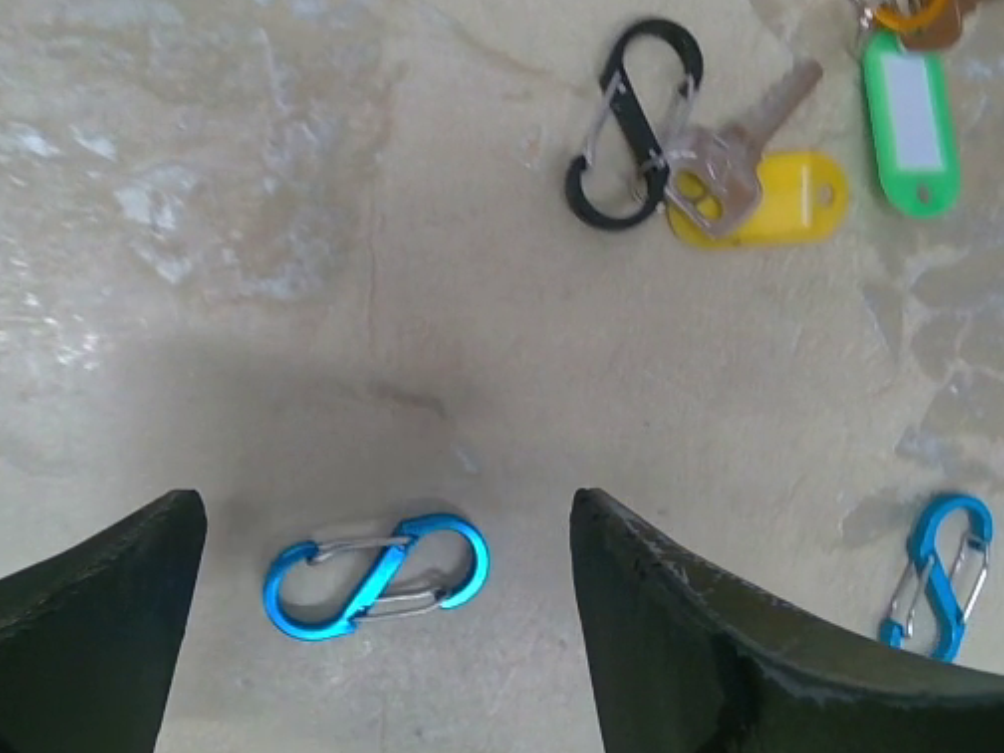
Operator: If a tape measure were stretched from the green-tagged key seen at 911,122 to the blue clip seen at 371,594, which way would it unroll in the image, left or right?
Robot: left
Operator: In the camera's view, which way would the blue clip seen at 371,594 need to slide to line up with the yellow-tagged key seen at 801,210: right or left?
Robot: right
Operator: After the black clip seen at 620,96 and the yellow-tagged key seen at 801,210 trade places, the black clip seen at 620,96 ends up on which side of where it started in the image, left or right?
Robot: right
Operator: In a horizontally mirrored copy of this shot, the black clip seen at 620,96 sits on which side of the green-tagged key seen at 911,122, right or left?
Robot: right
